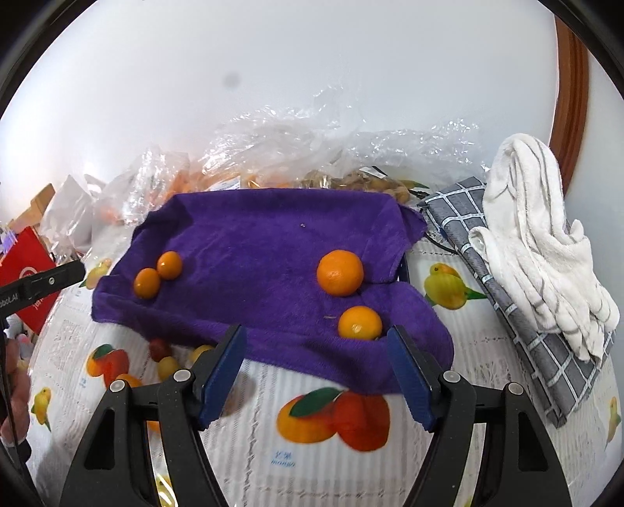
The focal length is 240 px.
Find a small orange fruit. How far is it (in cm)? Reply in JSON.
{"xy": [360, 323], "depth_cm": 17.4}
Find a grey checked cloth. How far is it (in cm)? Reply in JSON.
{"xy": [504, 298], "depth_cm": 17.9}
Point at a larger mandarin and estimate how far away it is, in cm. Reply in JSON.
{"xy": [340, 273], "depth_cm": 20.4}
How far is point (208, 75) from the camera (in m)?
0.284
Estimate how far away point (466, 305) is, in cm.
20.9
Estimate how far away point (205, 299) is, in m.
0.226
